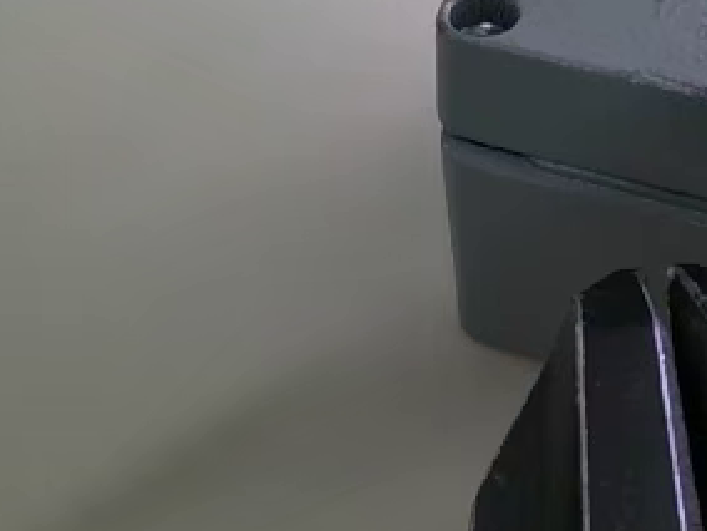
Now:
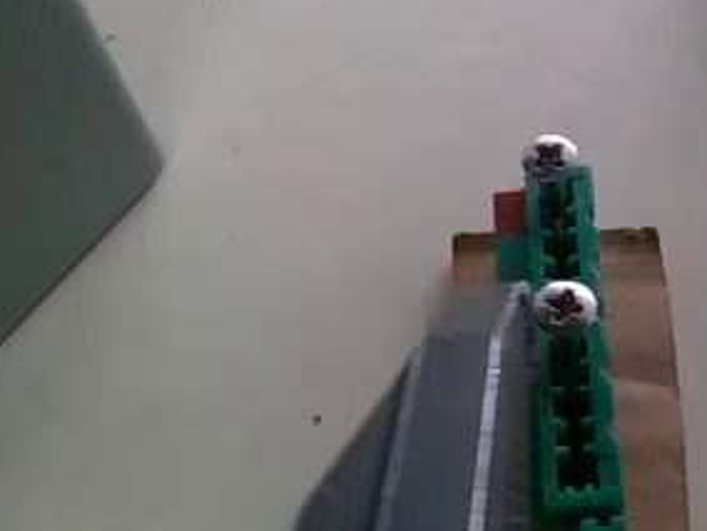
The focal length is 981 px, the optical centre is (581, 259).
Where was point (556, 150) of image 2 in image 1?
out of view
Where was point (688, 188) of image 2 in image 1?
out of view
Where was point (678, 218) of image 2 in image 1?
out of view
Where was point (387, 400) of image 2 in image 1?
on the gripper
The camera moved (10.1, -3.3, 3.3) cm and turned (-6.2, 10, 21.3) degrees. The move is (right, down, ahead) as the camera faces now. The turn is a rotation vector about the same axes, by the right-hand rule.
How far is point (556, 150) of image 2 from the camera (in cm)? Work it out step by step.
Same point in image 1: out of view, so can't triangulate
Estimated depth ≈ 11.6 cm
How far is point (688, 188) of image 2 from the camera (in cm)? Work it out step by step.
Same point in image 1: out of view, so can't triangulate
Estimated depth ≈ 13.5 cm
